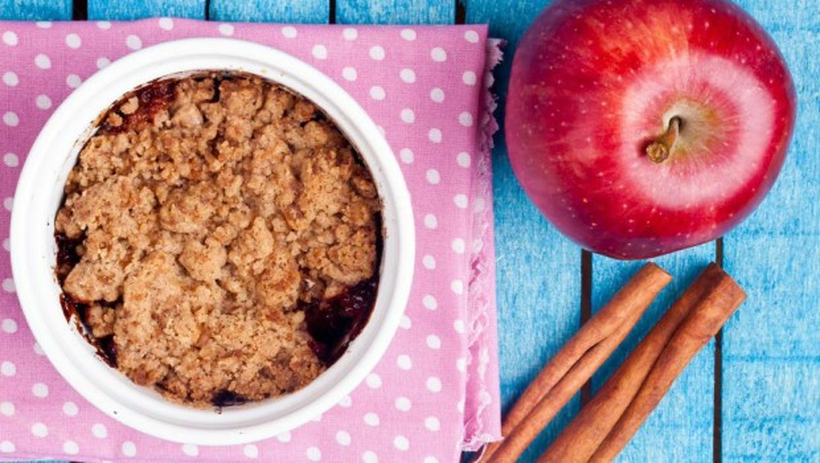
### 70 centimetres — is the dessert in bowl at <210, 241> closer than that to the camera? (yes/no)
yes

### Work out how far the white ramekin at <42, 245> is from the camera's viewpoint.
35 centimetres

### From where the camera sits, does point <695, 348> lie nearer than point <628, 175>? (yes/no)
no

### Range to point <236, 377>?
36 centimetres

